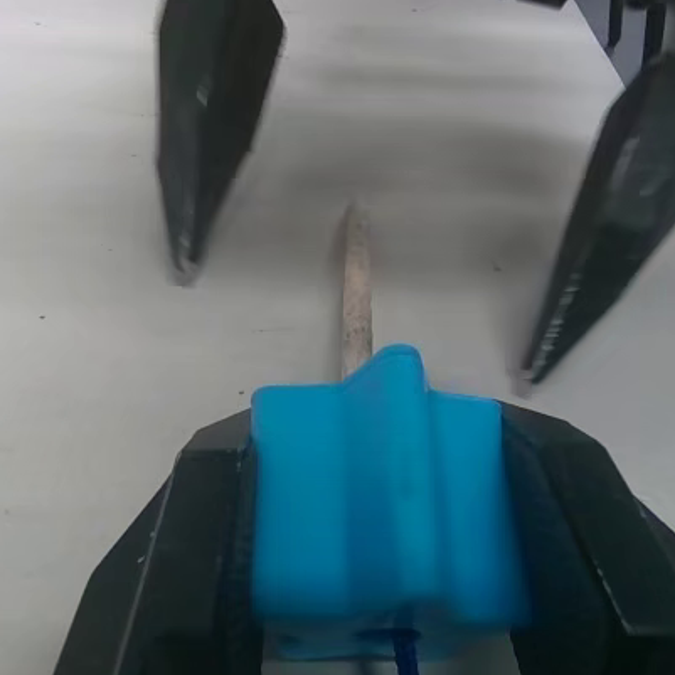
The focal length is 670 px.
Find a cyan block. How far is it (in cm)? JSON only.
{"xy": [386, 534], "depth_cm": 7.1}
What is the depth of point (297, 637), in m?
0.08
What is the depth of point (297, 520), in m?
0.08
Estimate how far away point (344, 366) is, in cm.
11.2
